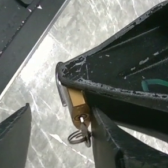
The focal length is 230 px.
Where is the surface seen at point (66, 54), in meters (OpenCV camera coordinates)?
(-0.032, -0.055, 0.414)

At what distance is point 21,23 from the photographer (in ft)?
1.207

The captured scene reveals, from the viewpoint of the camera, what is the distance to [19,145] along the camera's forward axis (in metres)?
0.116

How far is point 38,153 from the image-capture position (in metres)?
0.368

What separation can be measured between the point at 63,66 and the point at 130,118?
56 mm

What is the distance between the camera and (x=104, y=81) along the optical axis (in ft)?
0.415

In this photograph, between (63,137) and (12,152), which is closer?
(12,152)

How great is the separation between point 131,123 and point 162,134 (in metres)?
0.020

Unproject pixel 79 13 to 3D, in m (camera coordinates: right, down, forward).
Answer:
(-0.009, -0.135, 0.437)

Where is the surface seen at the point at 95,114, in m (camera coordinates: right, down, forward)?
(0.006, 0.018, 0.131)

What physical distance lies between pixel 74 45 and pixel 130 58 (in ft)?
0.997

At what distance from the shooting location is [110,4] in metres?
0.483

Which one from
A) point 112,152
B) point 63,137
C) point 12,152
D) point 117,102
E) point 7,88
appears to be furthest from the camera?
point 63,137

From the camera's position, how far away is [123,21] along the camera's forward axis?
500mm

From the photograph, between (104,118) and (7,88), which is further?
(7,88)

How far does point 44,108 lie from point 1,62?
0.102m

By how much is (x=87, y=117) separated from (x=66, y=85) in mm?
27

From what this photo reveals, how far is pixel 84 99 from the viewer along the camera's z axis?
0.454 ft

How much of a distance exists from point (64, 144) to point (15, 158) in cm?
29.8

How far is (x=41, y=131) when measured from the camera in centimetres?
37.4

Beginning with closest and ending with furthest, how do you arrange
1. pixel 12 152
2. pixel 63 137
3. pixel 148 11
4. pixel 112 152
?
pixel 112 152 → pixel 12 152 → pixel 148 11 → pixel 63 137

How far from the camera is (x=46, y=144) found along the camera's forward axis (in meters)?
0.377

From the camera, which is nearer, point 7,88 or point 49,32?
point 7,88
